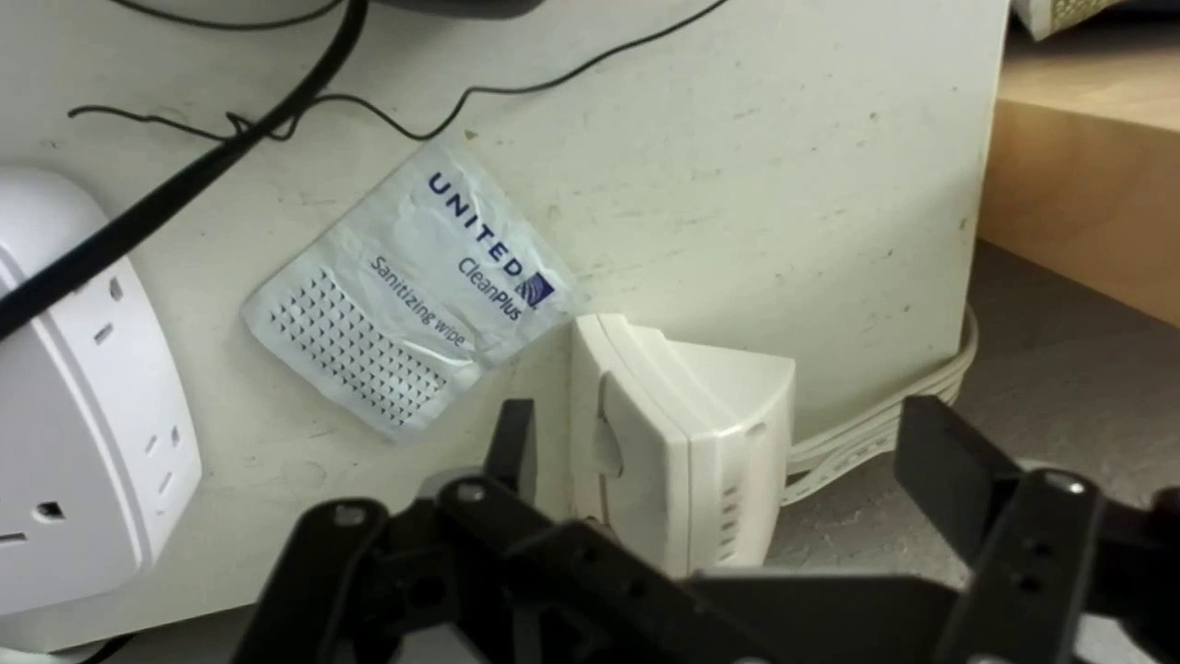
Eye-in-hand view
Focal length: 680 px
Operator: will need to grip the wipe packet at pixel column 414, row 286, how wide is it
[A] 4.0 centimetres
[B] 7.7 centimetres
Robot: [B] 7.7 centimetres
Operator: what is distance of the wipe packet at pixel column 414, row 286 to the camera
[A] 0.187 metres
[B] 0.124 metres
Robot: [A] 0.187 metres
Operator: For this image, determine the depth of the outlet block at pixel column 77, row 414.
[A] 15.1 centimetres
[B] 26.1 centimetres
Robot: [A] 15.1 centimetres
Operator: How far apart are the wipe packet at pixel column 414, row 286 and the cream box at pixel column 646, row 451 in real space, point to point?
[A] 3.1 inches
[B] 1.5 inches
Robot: [A] 3.1 inches
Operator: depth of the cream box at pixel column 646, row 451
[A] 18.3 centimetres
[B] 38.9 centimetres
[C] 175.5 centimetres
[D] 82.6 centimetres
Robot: [A] 18.3 centimetres
